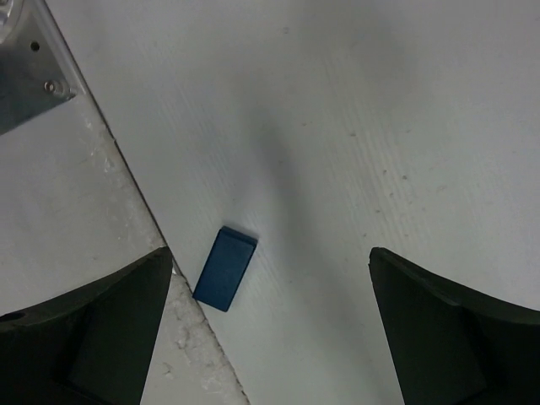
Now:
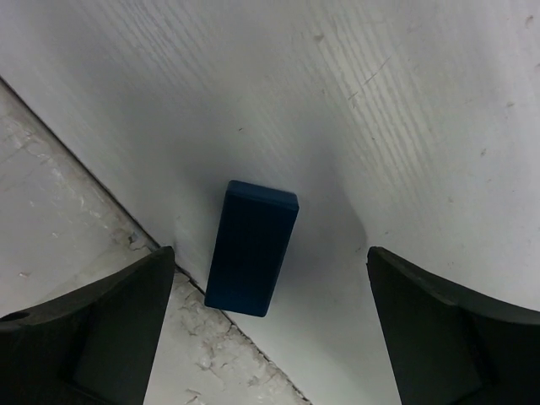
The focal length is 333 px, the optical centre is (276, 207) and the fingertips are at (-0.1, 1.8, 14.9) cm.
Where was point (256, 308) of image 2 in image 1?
[222, 304]
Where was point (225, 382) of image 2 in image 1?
[191, 362]
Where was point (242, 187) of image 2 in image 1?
[228, 229]
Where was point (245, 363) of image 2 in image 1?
[207, 349]
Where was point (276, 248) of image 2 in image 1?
[240, 265]
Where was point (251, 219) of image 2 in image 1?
[230, 247]
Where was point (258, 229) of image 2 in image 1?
[232, 253]
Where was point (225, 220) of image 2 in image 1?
[215, 246]
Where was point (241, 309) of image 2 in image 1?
[213, 303]
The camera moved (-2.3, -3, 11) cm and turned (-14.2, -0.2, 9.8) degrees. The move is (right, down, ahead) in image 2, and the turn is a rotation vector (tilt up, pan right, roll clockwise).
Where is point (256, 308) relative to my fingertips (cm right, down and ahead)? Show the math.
Match in image 1: (222, 304)
Lens distortion: small
Without the rotation = (222, 304) rotated by (14.2, 0.2, -9.8) degrees = (235, 226)
Shift in y = 226 - 308 = -82 px
Pixels from centre = 226 - 207 = 19 px
Depth = (focal length × move down - pixels from centre × move ahead) / shift = (333 × (-3) - 19 × 11) / (-82) = (-999 - 209) / (-82) = -1208 / (-82) = 14.7 cm
Right of the camera = (x - centre x) × depth / focal length = (256 - 276) × 14.7 / 333 = -0.9 cm
Down from the camera = (y - centre y) × depth / focal length = (308 - 207) × 14.7 / 333 = 4.5 cm
Offset = (right, down, depth) - fingertips = (-0.9, 4.5, 14.7) - (-0.1, 1.8, 14.9) = (-0.8, 2.7, -0.2) cm
Between the fingers? maybe
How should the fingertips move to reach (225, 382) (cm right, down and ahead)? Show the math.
Match in image 1: (191, 362)
Lens distortion: small
Without the rotation = (191, 362) rotated by (14.2, 0.2, -9.8) degrees = (218, 281)
Shift in y = 281 - 382 = -101 px
Pixels from centre = 281 - 207 = 74 px
Depth = (focal length × move down - pixels from centre × move ahead) / shift = (333 × (-3) - 74 × 11) / (-101) = (-999 - 814) / (-101) = -1813 / (-101) = 18.0 cm
Right of the camera = (x - centre x) × depth / focal length = (225 - 276) × 18.0 / 333 = -2.8 cm
Down from the camera = (y - centre y) × depth / focal length = (382 - 207) × 18.0 / 333 = 9.5 cm
Offset = (right, down, depth) - fingertips = (-2.8, 9.5, 18.0) - (-0.1, 1.8, 14.9) = (-2.7, 7.7, 3.1) cm
Between the fingers? no
